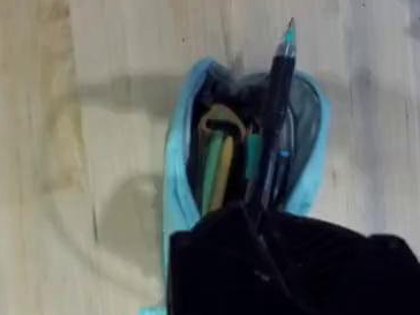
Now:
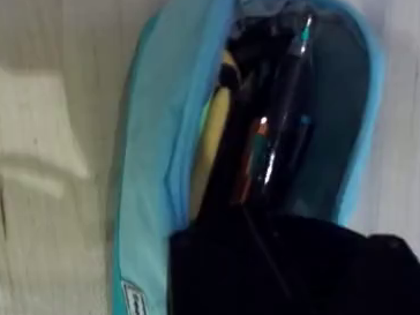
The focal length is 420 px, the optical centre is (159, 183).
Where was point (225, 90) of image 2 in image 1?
[230, 137]
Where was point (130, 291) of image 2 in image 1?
hidden
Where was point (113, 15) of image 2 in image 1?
[161, 93]
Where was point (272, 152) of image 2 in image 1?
[261, 176]
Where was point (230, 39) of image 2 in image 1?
[235, 102]
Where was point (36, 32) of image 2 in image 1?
[114, 108]
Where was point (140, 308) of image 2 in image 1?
hidden
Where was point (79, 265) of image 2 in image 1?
[142, 260]
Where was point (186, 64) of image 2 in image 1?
[177, 122]
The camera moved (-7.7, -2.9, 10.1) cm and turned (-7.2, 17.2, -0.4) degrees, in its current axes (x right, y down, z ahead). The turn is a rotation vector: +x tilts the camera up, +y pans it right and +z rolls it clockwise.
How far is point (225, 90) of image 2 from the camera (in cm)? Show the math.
Match in image 1: (230, 137)
Lens distortion: small
With the camera's turn undone = (230, 137) rotated by (7.2, -17.2, 0.4) degrees = (103, 83)
Parallax in x = 103 - 225 = -122 px
Pixels from centre = 103 - 159 = -56 px
Depth = (focal length * move right - pixels from centre * move ahead) / parallax = (420 * (-7.7) - (-56) * 10.1) / (-122) = (-3234 - (-565.6)) / (-122) = -2668.4 / (-122) = 21.9 cm
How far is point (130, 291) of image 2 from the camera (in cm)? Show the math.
Match in image 1: hidden, so can't triangulate
Depth: about 22.6 cm
